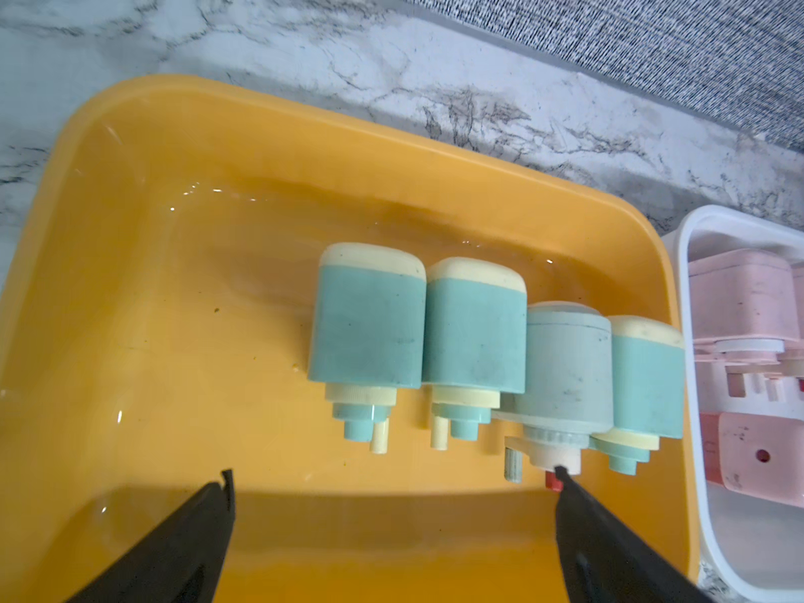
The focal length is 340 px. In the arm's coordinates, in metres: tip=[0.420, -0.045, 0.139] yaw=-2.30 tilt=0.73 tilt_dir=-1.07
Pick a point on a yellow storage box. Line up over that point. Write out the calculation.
Yellow storage box: at (257, 104)
Going straight down, the gripper lands at: (327, 435)
Gap right in the picture: about -0.050 m
Gap up in the picture: about 0.158 m
Picture right, in the arm's axes = (cos(yaw), sin(yaw)) = (cos(-2.30), sin(-2.30)) = (-0.666, -0.746)
Picture up, in the arm's axes = (-sin(yaw), cos(yaw)) = (0.746, -0.666)
Move = gap right * picture right + gap up * picture up = -0.050 * (-0.666, -0.746) + 0.158 * (0.746, -0.666) = (0.151, -0.068) m
New position = tip + move = (0.420, -0.045) + (0.151, -0.068) = (0.571, -0.113) m
Distance to move = sqrt(0.151^2 + (-0.068)^2) = 0.166 m
Lined up before moving (within 0.02 m)? 0.166 >= 0.02, so no
